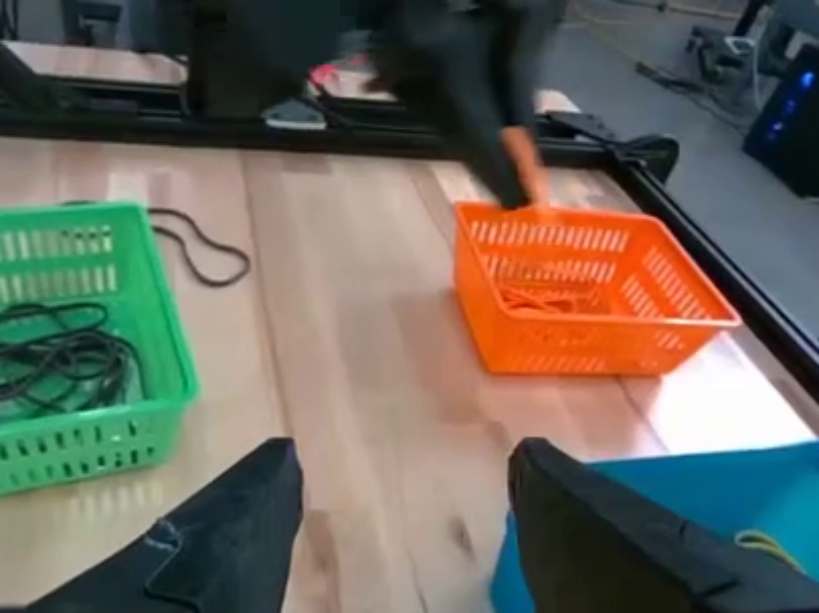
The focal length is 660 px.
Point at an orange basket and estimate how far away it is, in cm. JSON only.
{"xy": [595, 322], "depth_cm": 36.0}
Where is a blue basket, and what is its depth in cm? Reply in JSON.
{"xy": [811, 492], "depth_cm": 31.4}
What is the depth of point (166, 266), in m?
0.418
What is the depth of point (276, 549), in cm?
8.8
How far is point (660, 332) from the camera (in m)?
0.376
